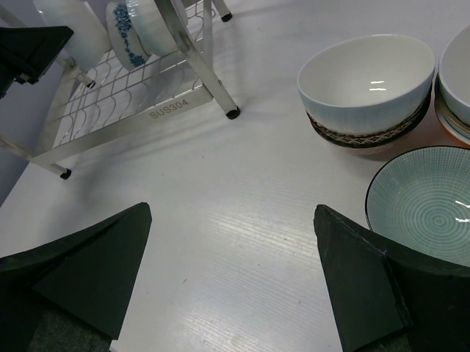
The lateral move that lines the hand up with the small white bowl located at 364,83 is 130 mm right.
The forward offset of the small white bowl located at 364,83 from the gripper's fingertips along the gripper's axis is 178 mm.
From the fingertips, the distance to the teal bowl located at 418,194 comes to 206 mm.
